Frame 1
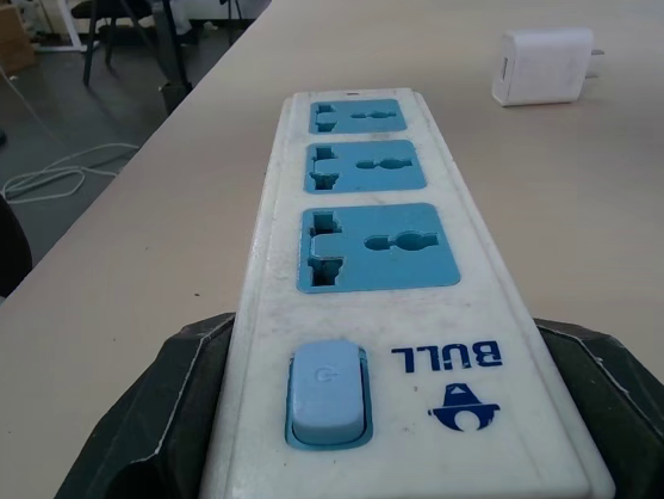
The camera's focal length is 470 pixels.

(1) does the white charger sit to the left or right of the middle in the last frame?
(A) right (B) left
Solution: A
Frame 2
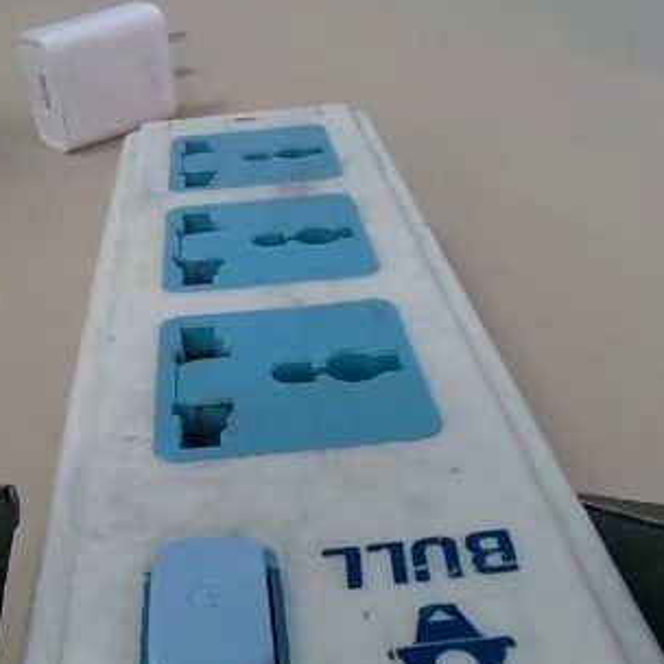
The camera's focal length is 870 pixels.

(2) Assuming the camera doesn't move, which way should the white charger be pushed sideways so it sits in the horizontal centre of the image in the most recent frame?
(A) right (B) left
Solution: A
